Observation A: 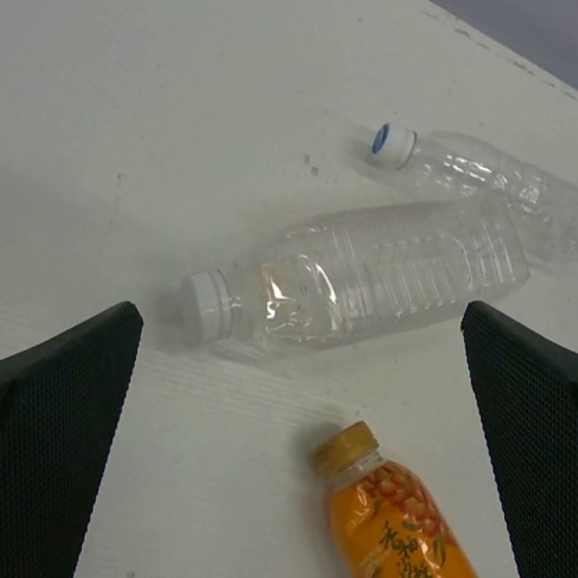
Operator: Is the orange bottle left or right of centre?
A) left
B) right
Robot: B) right
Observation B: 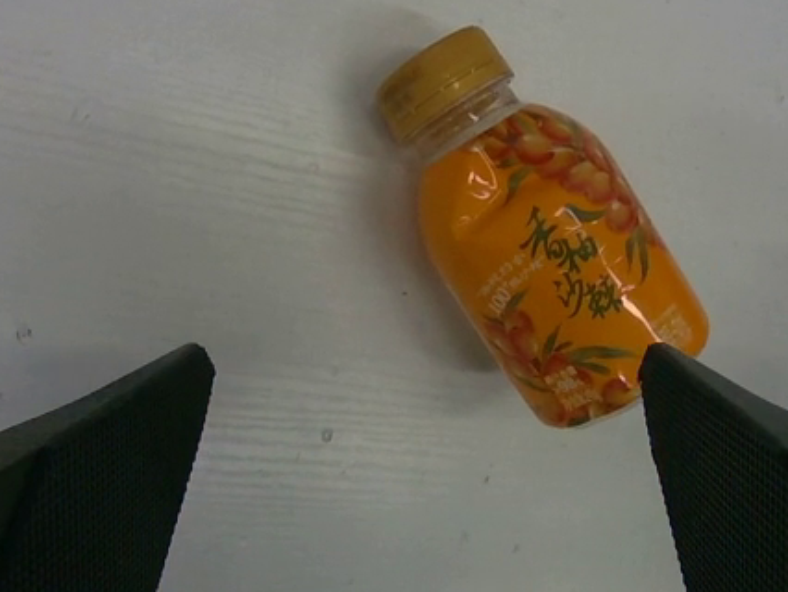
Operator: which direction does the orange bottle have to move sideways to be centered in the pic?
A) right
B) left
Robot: B) left
